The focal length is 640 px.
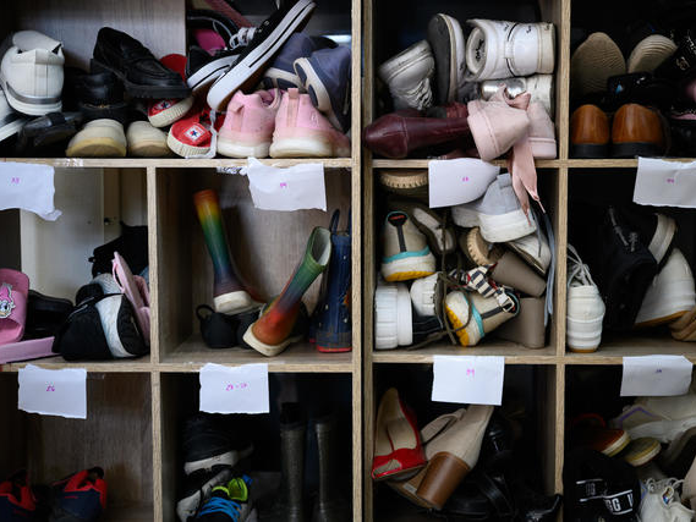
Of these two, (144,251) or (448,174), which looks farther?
(144,251)

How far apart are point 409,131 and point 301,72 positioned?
0.82 feet

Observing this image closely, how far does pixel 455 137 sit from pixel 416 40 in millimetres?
387

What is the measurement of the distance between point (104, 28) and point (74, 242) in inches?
20.5

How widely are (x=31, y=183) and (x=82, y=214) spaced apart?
0.30 metres

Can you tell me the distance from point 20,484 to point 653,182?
152 centimetres

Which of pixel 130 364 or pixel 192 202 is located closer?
pixel 130 364

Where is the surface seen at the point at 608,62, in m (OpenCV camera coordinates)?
(0.55, -0.42, 1.34)

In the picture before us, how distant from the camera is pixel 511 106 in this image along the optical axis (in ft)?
4.23

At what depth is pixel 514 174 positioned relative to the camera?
1.26 m

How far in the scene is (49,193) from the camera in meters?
1.29

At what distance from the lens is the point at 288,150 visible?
1.26 metres

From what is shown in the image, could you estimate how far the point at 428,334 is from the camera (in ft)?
4.49

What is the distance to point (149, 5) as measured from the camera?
154 cm

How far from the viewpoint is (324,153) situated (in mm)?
1293

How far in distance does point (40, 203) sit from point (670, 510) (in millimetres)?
1393

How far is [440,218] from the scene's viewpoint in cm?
143

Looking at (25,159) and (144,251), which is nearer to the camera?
(25,159)

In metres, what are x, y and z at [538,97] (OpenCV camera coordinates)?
(0.40, -0.34, 1.33)

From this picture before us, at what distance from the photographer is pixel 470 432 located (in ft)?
4.56

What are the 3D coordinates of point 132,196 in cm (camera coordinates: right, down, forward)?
(-53, -16, 159)
